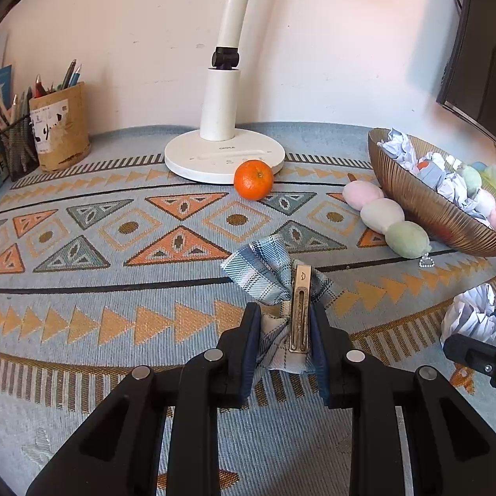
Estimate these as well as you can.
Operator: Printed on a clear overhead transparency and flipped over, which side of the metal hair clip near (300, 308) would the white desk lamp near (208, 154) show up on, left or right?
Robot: right
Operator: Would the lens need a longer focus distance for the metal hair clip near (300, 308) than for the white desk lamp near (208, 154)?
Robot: no
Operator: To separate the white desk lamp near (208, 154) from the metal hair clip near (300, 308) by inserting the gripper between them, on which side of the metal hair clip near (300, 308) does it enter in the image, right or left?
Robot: left
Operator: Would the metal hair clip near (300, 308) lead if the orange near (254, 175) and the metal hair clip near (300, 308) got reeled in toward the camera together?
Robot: yes
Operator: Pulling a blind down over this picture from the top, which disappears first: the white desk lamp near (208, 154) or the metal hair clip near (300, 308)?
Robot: the white desk lamp
